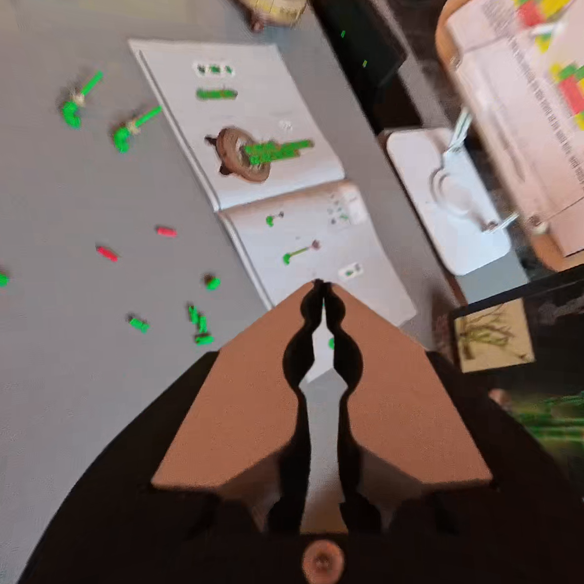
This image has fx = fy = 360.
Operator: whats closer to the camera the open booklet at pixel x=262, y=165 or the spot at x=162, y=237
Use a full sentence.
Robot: In the depth comparison of the open booklet at pixel x=262, y=165 and the spot at x=162, y=237, the closer one is the spot at x=162, y=237.
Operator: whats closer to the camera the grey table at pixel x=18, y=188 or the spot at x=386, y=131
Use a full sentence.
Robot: In the depth comparison of the grey table at pixel x=18, y=188 and the spot at x=386, y=131, the closer one is the grey table at pixel x=18, y=188.
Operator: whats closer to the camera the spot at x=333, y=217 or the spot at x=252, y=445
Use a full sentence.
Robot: In the depth comparison of the spot at x=333, y=217 and the spot at x=252, y=445, the closer one is the spot at x=252, y=445.
